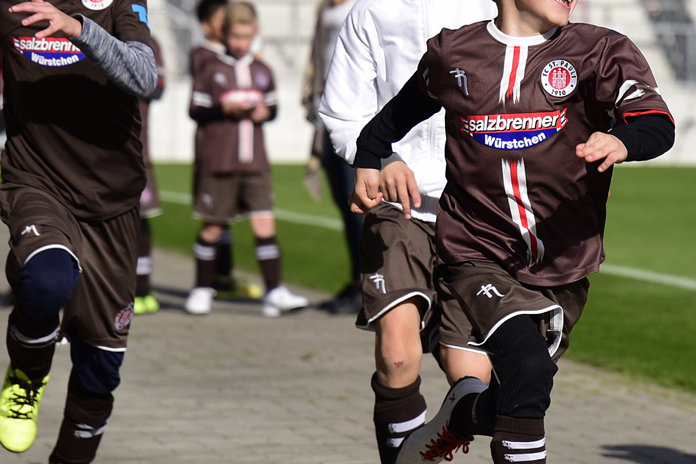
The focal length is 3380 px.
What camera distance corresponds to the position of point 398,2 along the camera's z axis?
1054cm

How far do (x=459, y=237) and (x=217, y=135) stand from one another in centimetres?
1422

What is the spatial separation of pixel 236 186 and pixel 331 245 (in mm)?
7471

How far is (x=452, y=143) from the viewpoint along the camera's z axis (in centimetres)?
936

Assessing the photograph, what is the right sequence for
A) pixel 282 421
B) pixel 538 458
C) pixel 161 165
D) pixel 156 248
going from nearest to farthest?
1. pixel 538 458
2. pixel 282 421
3. pixel 156 248
4. pixel 161 165

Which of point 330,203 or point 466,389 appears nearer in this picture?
point 466,389

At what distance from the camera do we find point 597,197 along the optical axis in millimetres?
9229

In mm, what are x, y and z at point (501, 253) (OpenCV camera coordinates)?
(417, 58, 9199)

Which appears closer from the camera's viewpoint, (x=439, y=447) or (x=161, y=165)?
(x=439, y=447)

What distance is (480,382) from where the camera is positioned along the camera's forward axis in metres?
8.94

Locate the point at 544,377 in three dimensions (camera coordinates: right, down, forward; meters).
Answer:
(0.50, 0.37, 8.68)

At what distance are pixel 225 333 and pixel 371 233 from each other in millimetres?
10876

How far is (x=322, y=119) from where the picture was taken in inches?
422

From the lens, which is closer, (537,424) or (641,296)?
(537,424)

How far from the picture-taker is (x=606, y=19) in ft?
201

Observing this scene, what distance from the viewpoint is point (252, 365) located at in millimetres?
18178

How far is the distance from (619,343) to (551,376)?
1104 cm

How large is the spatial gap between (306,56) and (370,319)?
4984 cm

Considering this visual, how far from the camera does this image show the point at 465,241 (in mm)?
9257

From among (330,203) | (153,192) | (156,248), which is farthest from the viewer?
(330,203)

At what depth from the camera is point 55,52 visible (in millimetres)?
10832

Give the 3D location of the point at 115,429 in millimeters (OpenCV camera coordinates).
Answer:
(-1000, 850, 14629)

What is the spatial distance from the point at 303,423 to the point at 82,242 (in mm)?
4009
